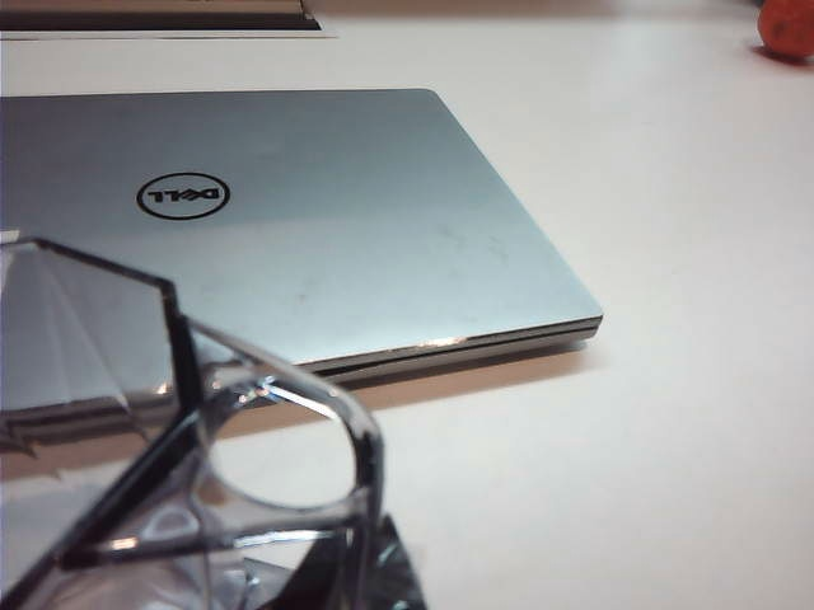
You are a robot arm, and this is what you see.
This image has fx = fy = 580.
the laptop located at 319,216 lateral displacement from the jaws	left 3.8 centimetres
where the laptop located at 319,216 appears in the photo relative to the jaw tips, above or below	above
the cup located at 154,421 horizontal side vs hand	left
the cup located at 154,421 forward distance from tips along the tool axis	9.0 centimetres
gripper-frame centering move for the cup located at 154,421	left 8.2 centimetres; down 5.2 centimetres
